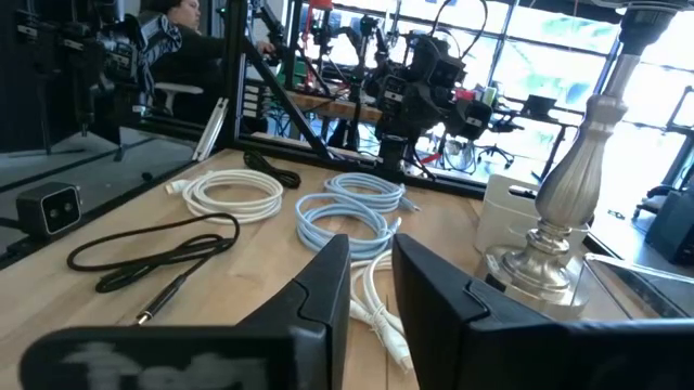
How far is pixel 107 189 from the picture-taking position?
52.2 centimetres

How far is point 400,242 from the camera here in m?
0.105

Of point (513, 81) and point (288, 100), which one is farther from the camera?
point (513, 81)

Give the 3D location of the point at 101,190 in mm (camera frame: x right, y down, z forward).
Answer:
(-357, -5, 515)

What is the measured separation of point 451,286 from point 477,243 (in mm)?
481

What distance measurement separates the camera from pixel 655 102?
3.450 meters

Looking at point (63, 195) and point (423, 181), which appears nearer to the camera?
point (63, 195)

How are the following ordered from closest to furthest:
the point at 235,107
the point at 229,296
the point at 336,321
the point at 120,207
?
the point at 336,321
the point at 229,296
the point at 120,207
the point at 235,107

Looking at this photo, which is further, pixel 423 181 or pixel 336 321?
pixel 423 181

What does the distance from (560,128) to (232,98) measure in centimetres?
453.6

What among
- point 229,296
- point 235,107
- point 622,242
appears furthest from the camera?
point 622,242

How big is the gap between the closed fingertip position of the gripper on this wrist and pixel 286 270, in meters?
0.311

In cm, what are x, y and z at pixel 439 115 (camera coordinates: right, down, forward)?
(15.2, -12.6, 56.9)

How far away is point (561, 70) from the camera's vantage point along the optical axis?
13.767ft

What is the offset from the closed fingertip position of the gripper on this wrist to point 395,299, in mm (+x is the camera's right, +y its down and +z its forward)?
(44, 98, 280)

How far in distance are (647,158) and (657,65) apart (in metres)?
0.892

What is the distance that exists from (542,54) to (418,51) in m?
4.481

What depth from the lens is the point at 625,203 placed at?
11.745 ft

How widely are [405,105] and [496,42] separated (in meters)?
4.428

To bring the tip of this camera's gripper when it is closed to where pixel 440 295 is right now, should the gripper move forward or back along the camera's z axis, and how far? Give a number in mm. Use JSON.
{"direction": "back", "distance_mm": 35}

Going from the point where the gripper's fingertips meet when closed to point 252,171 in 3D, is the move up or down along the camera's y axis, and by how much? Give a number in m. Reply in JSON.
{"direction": "up", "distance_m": 0.057}

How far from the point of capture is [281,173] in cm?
65.2

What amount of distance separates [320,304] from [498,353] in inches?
1.19

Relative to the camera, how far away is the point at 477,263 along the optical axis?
0.498 m

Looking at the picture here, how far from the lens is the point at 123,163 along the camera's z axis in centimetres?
62.4

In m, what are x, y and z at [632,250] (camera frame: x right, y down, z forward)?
(2.220, 0.440, 2.706)

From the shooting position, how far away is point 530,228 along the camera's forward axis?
0.474 meters
